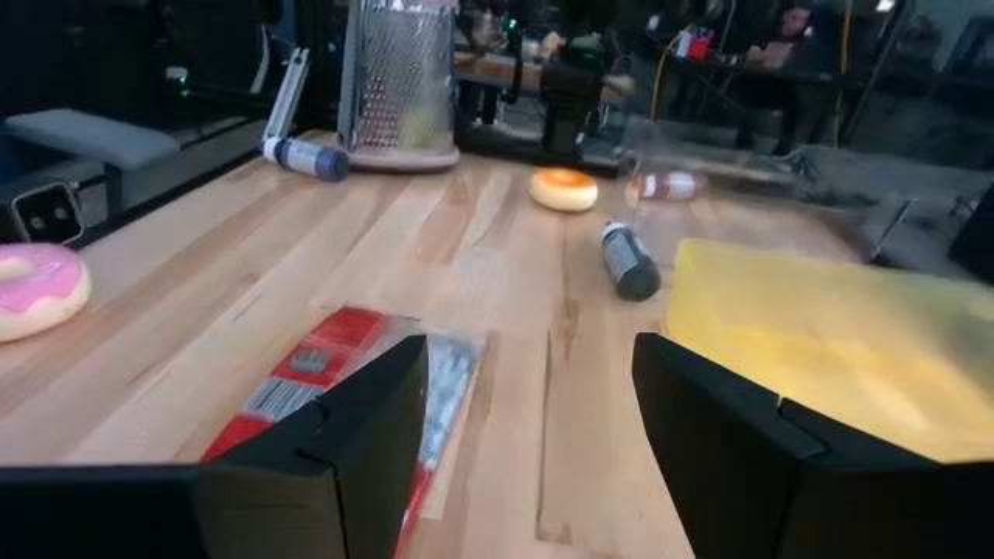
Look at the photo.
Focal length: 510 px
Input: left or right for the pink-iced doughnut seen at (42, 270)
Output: Left, that's it.
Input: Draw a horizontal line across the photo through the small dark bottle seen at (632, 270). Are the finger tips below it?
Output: Yes.
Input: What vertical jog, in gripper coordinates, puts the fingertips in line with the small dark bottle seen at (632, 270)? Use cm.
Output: It's 8.6cm down.
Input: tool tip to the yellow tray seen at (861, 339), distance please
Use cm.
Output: 41.4cm away.
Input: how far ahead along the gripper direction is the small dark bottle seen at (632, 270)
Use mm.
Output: Approximately 294mm.
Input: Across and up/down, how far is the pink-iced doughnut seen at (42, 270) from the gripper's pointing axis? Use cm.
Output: The gripper should go 28.4cm left and 4.8cm down.
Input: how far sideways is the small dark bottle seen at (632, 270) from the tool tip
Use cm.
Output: Just about 10.1cm right.
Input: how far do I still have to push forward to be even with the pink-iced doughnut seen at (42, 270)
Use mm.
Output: It's 187mm.
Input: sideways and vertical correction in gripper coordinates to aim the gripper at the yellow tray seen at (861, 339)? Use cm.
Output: Move 28.5cm right and 13.5cm down.
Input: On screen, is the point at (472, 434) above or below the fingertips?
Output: The point at (472, 434) appears below the fingertips in the picture.
